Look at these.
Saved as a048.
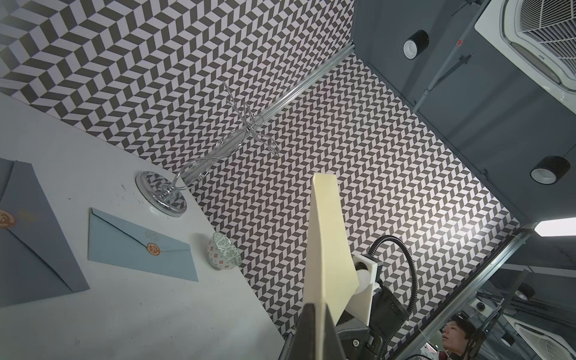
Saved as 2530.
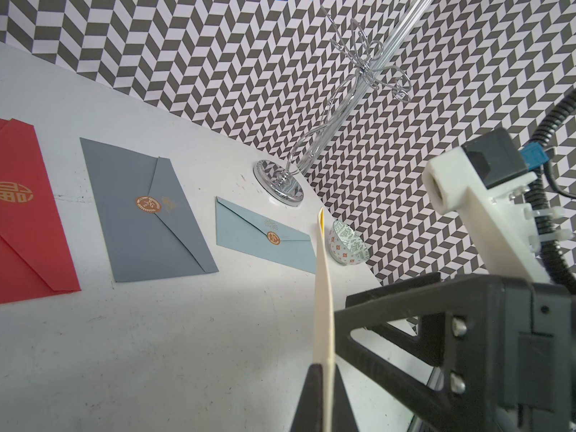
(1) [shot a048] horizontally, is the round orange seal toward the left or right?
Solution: left
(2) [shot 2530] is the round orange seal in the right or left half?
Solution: left
